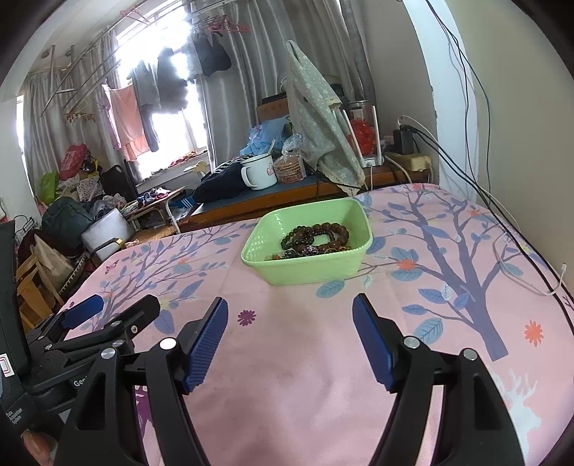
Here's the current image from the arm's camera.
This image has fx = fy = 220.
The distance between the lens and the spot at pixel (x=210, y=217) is 59 centimeters.
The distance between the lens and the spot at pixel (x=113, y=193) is 179 centimeters.
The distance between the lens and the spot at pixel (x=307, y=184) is 53 centimeters.
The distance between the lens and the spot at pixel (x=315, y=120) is 47 centimeters.
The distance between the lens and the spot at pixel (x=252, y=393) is 17 centimeters.
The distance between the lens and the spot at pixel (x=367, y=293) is 25 centimeters.
